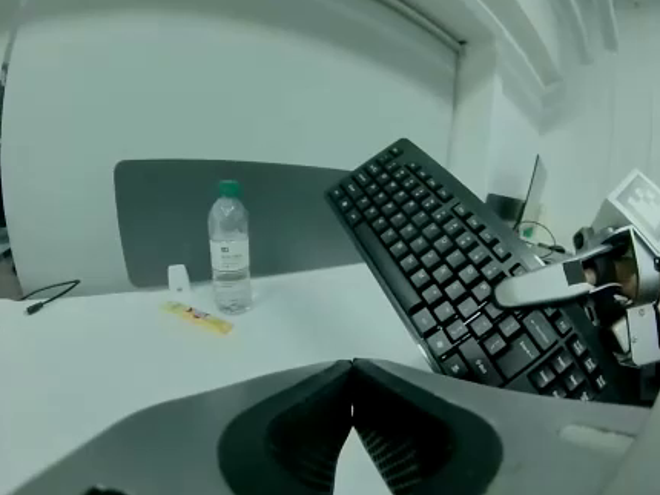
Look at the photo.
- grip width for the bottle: 0.06 metres
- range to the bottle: 0.33 metres
